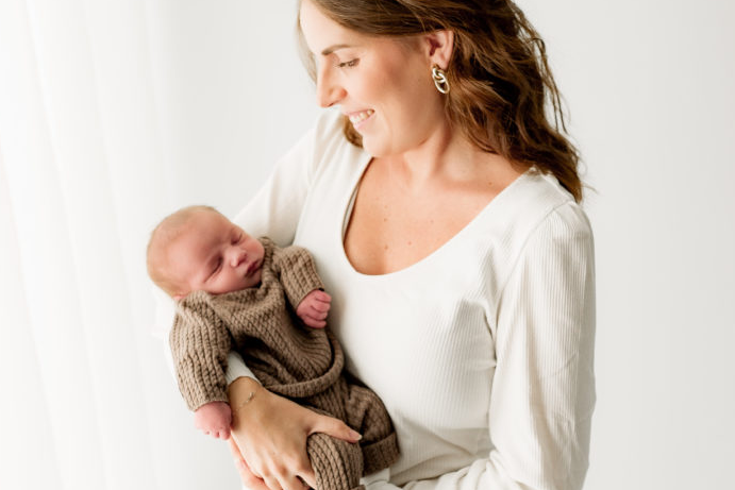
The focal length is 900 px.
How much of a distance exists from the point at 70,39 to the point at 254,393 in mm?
864

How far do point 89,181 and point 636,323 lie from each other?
48.5 inches

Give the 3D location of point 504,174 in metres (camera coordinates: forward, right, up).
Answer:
(1.30, 0.20, 0.10)

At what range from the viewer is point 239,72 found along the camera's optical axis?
2.22 metres

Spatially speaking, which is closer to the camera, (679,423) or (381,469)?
(381,469)

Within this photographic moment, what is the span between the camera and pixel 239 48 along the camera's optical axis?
2.20m

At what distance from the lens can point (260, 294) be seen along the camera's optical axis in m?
1.37

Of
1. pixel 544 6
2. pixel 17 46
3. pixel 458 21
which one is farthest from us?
pixel 544 6

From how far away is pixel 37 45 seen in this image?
1671 mm

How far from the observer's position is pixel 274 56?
2.18 metres

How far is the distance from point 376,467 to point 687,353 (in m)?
1.01

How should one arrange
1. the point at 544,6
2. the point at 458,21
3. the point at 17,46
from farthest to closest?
1. the point at 544,6
2. the point at 17,46
3. the point at 458,21

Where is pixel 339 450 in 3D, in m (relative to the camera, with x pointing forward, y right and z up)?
(1.21, -0.04, -0.27)

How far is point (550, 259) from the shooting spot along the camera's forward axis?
1172 millimetres

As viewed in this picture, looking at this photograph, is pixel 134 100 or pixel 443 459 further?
pixel 134 100

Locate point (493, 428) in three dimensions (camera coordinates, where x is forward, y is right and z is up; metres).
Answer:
(1.28, 0.18, -0.26)

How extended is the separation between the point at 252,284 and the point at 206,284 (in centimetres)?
7

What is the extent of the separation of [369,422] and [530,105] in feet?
1.70

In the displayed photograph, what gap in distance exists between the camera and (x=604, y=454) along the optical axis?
7.11 ft

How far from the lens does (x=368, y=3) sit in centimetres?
121

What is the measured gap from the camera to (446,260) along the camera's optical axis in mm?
1260

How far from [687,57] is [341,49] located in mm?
926

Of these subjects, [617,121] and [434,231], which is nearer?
[434,231]
